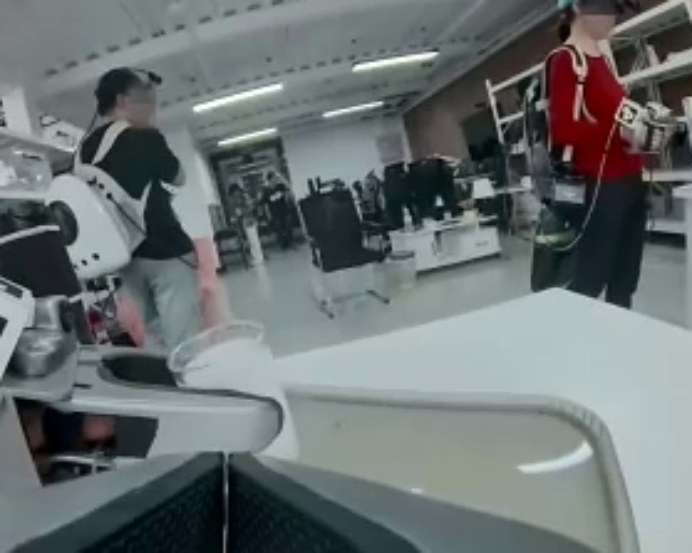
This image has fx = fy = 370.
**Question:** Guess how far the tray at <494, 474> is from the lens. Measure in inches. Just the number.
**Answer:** 8.7

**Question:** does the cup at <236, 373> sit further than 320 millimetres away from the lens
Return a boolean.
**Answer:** false

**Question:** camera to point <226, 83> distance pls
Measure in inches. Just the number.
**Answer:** 163.0

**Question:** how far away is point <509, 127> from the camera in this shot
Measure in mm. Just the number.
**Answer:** 4981

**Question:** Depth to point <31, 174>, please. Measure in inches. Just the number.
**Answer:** 74.1

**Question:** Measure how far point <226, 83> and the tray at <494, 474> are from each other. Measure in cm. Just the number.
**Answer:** 488.8

